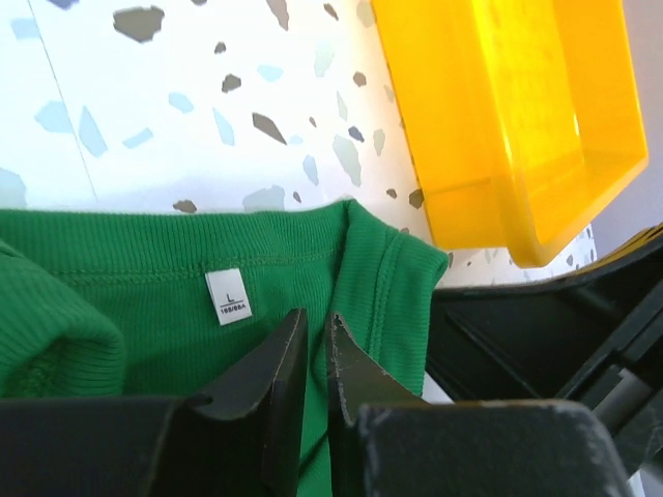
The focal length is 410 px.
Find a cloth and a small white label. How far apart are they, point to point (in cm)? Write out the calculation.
Cloth: pixel (118, 264), depth ≈ 11.9 cm
Small white label: pixel (224, 284), depth ≈ 13.9 cm
Difference across the image ≈ 2.7 cm
Depth difference = 13.9 - 11.9 = 2.0 cm
Distance = sqrt(difference across the image^2 + depth difference^2) = sqrt(2.7^2 + 2.0^2) = 3.4 cm
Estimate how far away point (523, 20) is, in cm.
38.4
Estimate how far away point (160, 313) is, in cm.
12.6
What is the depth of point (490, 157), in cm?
19.0
